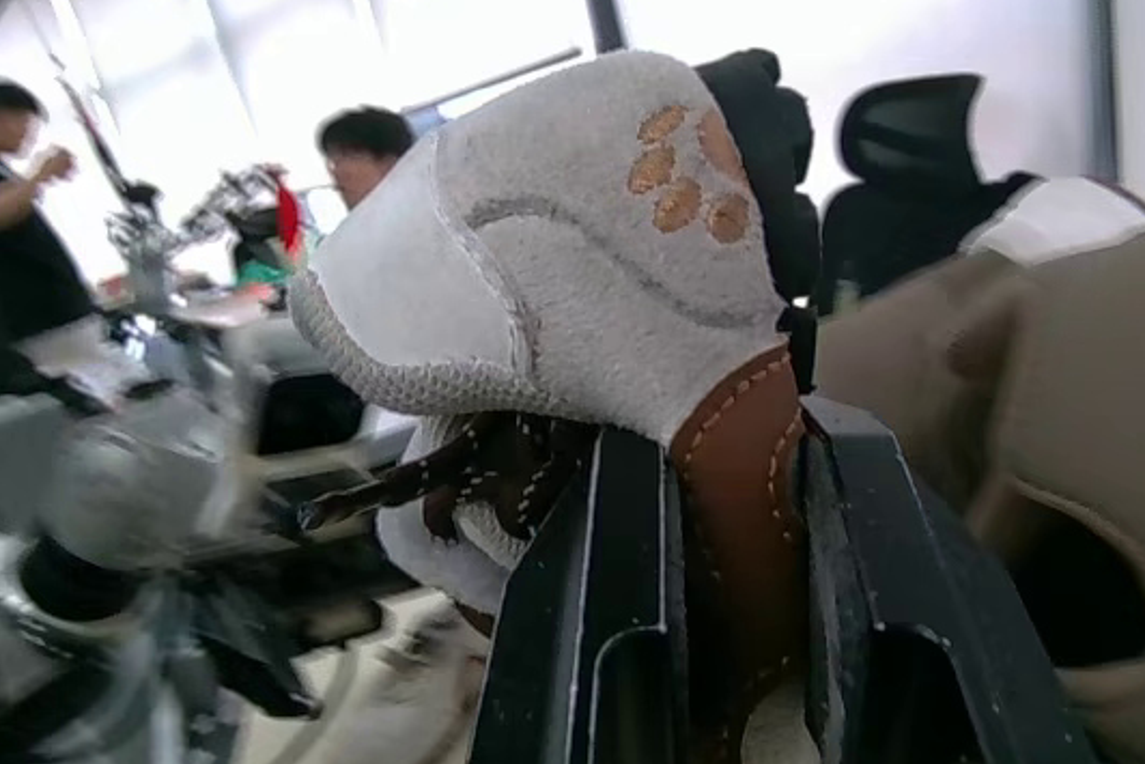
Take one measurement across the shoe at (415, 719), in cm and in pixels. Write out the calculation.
Real span ≈ 6.3 cm
Endpoints: (378, 679), (447, 753)
Apparent span = √((447 − 378)² + (753 − 679)²) = 101 px
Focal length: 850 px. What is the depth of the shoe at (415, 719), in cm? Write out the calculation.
Depth = focal length × real span / apparent span = 850 × 6.3 / 101 = 53.0 cm
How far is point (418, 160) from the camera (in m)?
0.09
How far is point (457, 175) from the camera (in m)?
0.09
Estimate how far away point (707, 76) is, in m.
0.10
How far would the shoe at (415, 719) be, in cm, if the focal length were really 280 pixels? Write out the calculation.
Depth = focal length × real span / apparent span = 280 × 6.3 / 101 = 17.5 cm
